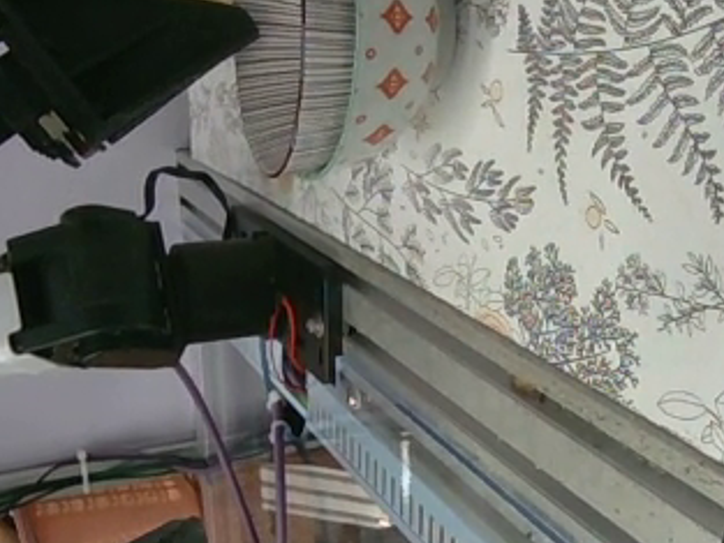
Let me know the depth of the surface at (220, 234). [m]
Looks like 0.73 m.

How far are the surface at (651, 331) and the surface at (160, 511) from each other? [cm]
Roughly 75 cm.

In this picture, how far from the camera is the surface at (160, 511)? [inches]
Depth: 36 in.

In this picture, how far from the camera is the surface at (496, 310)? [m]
It's roughly 0.35 m from the lens.

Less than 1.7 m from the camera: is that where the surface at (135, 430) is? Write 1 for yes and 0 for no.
1

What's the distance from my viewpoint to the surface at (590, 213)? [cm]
29 cm, roughly.

